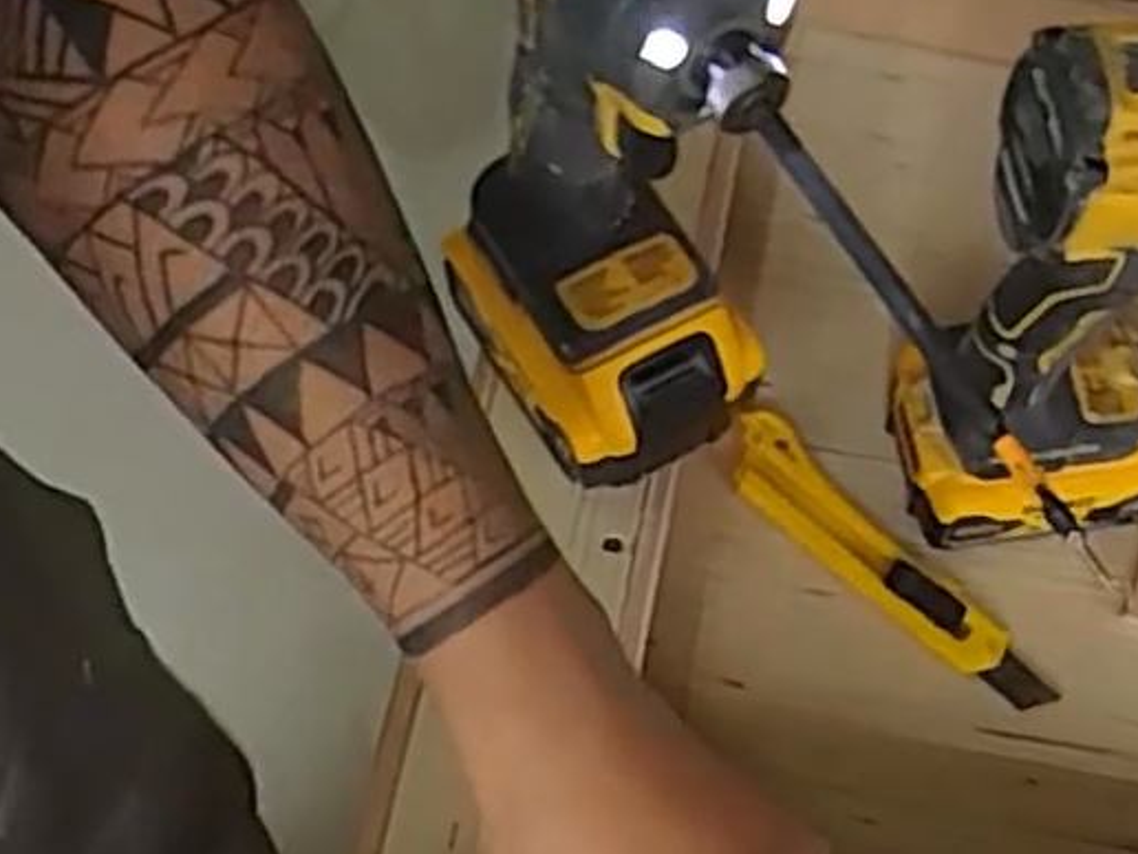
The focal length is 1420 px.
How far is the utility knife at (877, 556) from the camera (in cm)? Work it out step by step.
Edge pixels: (733, 426), (1029, 710)
True span across the view ~ 17.1 cm
Apparent span = sqrt((1029 - 733)**2 + (710 - 426)**2) = 410 px
Depth = focal length * true span / apparent span = 1420 * 17.1 / 410 = 59.2 cm
